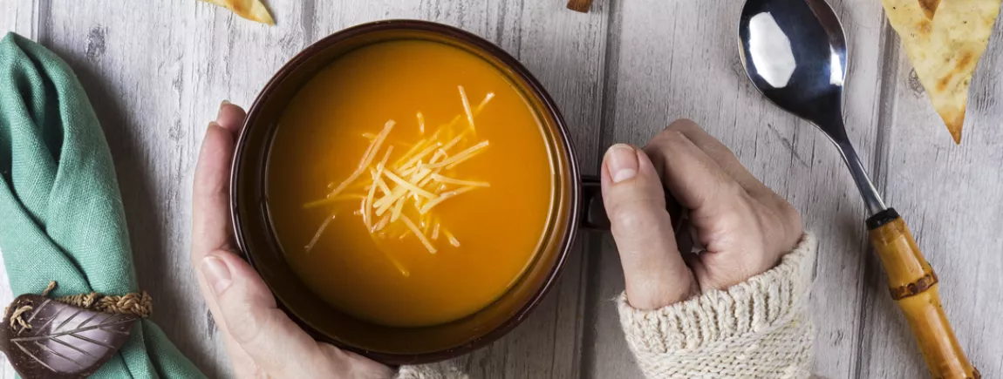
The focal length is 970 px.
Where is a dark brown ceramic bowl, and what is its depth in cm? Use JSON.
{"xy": [339, 321], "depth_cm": 38.9}
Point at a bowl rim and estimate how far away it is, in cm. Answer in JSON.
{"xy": [529, 85], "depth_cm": 36.5}
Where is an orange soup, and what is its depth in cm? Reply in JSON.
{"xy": [409, 183], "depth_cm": 37.7}
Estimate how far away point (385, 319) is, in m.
0.393
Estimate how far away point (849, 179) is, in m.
0.433
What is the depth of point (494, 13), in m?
0.427
